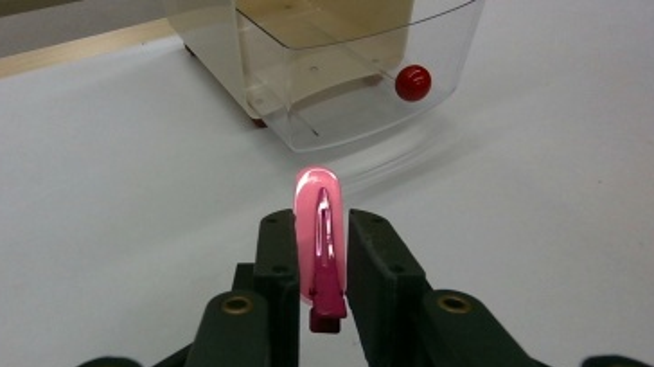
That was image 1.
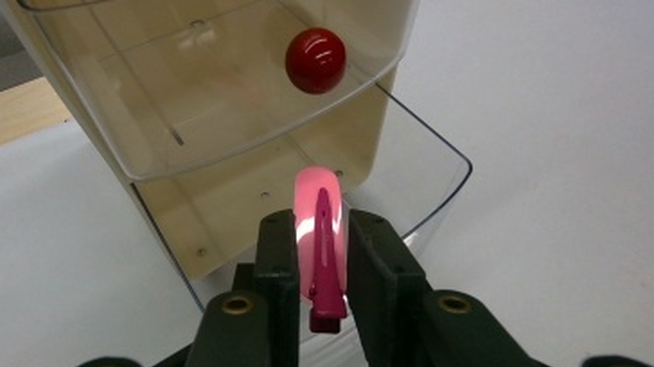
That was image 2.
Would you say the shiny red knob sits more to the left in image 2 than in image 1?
Yes.
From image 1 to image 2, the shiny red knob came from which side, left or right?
Right.
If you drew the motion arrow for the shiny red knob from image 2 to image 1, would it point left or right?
Right.
